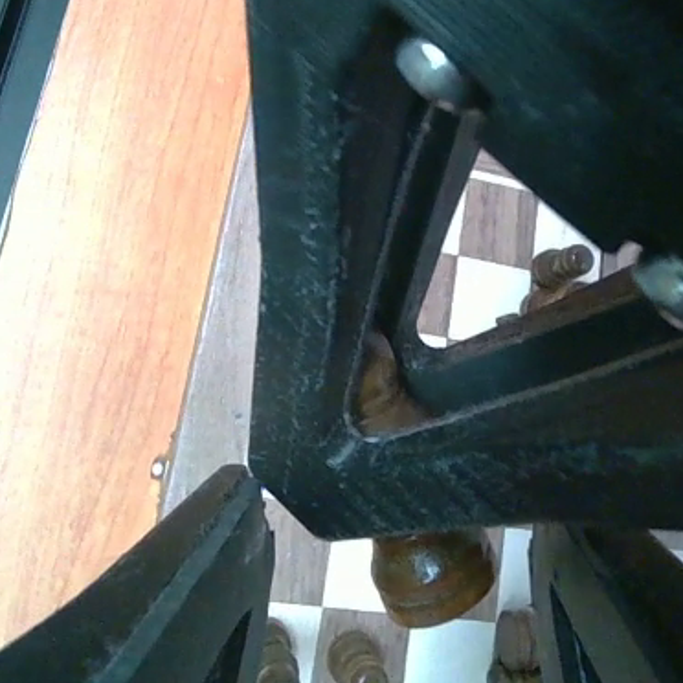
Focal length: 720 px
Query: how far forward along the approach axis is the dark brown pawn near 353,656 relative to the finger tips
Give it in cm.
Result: 6.8 cm
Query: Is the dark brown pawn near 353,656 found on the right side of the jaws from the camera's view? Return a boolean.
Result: false
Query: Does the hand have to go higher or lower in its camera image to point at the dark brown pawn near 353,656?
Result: down
